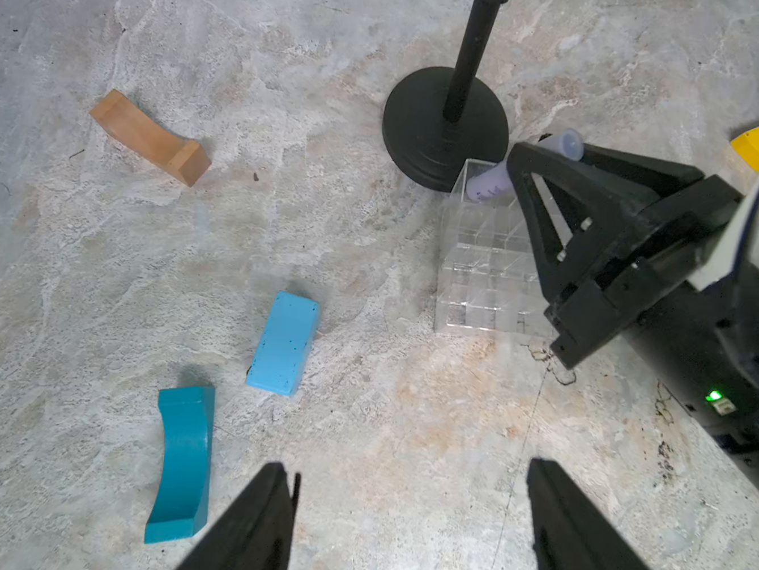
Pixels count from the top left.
Turn this picture upside down. Is the lavender lipstick then on the right or left of the teal curved block at 183,465?
Answer:
Left
If things can only be pushed rightward in the camera's view, which of the lavender lipstick or the teal curved block at 183,465 should be pushed to widen the gap between them?
Answer:
The lavender lipstick
